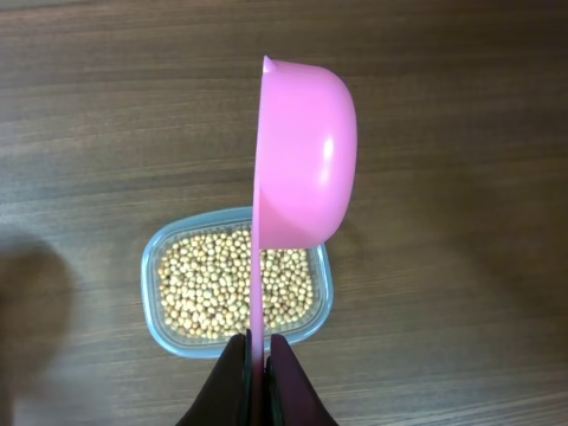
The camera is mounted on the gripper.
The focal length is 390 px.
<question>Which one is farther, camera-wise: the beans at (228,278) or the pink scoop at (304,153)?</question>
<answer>It's the beans.</answer>
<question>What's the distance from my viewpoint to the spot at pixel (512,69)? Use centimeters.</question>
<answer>Somewhere near 48.1 centimeters.</answer>
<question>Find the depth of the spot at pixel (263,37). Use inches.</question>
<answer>17.8 inches or so.</answer>
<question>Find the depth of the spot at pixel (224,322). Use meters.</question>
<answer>0.333 meters, roughly.</answer>
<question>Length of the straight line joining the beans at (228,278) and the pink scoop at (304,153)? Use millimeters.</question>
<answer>approx 249 millimeters</answer>
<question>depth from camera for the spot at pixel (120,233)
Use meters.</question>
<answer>The spot at pixel (120,233) sits about 0.390 meters away.</answer>
